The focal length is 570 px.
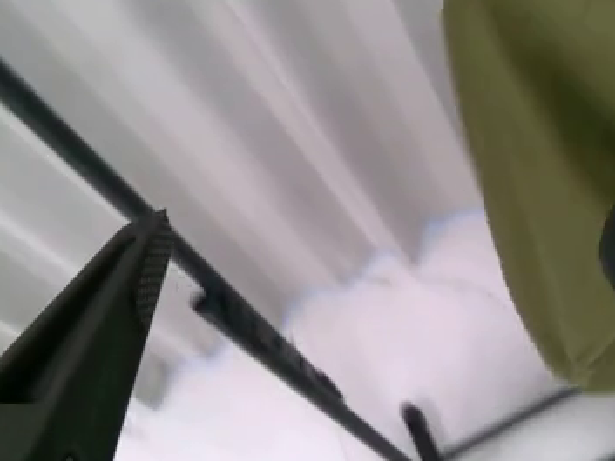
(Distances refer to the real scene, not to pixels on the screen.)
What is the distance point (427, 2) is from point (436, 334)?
2.210 ft

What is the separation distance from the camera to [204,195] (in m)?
1.204

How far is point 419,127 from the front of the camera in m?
1.207

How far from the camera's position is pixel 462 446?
1.030 m

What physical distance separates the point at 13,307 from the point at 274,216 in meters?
0.570

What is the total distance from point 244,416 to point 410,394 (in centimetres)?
40.9

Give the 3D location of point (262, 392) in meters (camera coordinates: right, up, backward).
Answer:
(-0.106, -0.387, -1.339)

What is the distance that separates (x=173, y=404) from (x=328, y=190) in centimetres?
68.8

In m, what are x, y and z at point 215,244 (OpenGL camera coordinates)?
(-0.201, -0.032, -1.253)

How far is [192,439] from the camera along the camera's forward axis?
1.358 m

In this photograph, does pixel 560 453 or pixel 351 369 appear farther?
pixel 351 369

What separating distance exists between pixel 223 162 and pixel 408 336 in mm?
549

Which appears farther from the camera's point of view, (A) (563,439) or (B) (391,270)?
(B) (391,270)

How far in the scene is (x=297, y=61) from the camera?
1.022 meters

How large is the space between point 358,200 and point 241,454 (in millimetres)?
631

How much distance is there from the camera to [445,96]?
1124 millimetres

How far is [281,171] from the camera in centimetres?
119.6

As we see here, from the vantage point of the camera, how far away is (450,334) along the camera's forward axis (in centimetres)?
118.8

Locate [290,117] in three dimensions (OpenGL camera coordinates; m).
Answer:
(-0.033, 0.222, -1.118)

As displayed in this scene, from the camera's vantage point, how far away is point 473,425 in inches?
41.32
